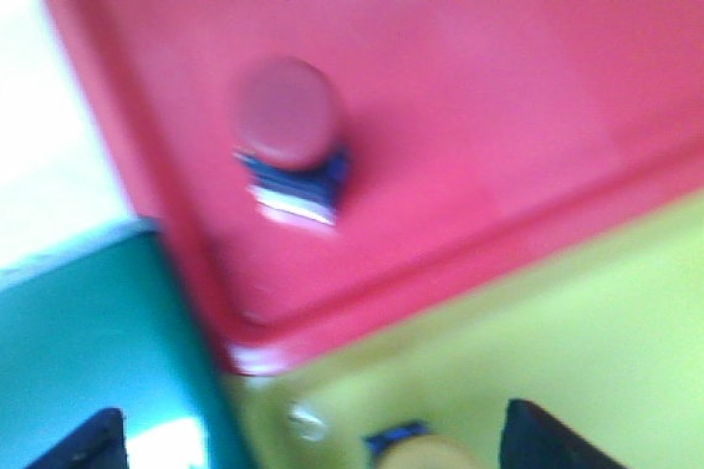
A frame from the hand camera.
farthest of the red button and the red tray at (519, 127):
The red tray
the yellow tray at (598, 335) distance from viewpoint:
11 inches
